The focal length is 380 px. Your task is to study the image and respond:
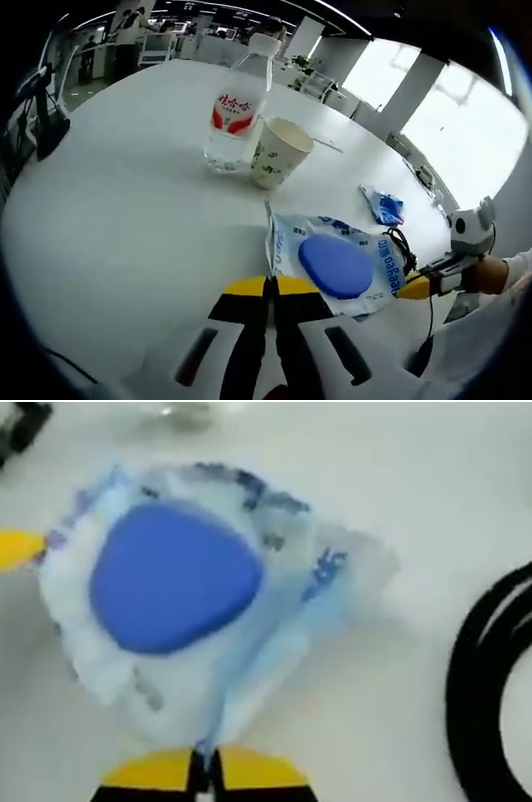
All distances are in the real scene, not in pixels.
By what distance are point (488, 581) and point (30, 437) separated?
2.034ft

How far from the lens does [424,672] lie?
134mm

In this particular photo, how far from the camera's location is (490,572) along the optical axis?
0.443 ft

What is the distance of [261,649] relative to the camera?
0.136 m

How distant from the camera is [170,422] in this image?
0.286 m

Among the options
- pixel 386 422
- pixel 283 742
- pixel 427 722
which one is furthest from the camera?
pixel 386 422

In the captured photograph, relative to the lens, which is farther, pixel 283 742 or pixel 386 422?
pixel 386 422

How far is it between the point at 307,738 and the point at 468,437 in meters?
0.161

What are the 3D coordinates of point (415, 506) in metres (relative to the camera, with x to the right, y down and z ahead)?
(0.070, -0.042, 0.161)

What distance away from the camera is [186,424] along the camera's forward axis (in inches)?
10.72

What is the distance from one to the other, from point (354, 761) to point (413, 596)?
6.9 centimetres

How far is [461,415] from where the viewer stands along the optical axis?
165 millimetres

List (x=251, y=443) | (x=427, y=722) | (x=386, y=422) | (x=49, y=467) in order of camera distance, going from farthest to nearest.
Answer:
(x=49, y=467)
(x=251, y=443)
(x=386, y=422)
(x=427, y=722)

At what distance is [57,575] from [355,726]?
177 millimetres

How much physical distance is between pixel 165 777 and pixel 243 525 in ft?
0.352

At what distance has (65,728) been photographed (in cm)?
20.1

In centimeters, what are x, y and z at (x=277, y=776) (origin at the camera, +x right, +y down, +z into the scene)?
(0.5, 4.6, 9.3)

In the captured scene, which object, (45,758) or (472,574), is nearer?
(472,574)

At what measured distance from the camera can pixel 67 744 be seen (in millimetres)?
195

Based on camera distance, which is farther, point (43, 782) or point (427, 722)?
point (43, 782)

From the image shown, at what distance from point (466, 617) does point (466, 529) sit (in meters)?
0.040

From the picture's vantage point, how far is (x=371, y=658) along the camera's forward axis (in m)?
0.146

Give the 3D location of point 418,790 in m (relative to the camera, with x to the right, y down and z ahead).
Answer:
(0.058, 0.067, 0.117)
